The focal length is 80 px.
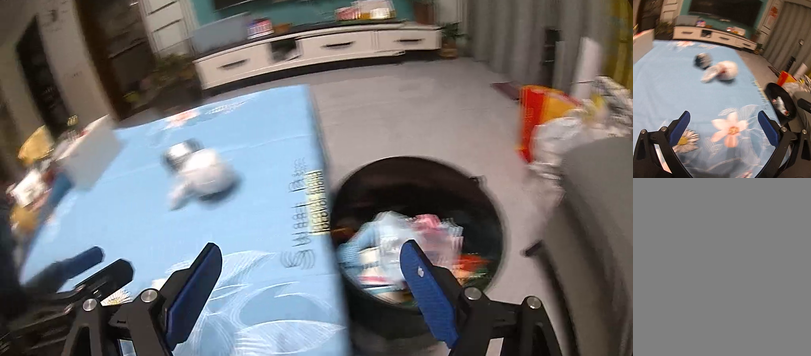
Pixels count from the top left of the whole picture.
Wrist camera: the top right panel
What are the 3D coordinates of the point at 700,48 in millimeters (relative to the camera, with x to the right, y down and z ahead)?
(-122, -228, 429)

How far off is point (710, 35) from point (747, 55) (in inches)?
39.07

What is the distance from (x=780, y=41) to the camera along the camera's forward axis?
165.3 cm

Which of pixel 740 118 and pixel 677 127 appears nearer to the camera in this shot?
pixel 677 127

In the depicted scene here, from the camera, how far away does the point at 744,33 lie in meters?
1.82

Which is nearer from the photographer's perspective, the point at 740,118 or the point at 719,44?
the point at 740,118

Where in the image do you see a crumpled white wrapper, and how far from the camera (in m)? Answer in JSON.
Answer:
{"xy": [722, 71], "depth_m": 0.270}

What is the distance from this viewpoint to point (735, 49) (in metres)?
1.91

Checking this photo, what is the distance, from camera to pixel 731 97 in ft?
0.81

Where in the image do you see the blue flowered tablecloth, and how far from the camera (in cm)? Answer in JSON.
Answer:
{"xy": [658, 89], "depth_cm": 18.9}

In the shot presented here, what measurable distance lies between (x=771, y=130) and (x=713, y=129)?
0.13 metres

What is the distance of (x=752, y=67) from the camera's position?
1482 mm

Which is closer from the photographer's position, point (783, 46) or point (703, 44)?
point (703, 44)

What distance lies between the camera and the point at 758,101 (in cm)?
26.6

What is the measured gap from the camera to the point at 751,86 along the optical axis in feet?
1.04

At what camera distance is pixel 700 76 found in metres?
0.27

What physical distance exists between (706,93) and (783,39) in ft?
8.48

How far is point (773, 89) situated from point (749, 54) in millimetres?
1918

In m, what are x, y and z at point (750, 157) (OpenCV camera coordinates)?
(0.063, 0.157, 0.136)

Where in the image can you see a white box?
[639,45]
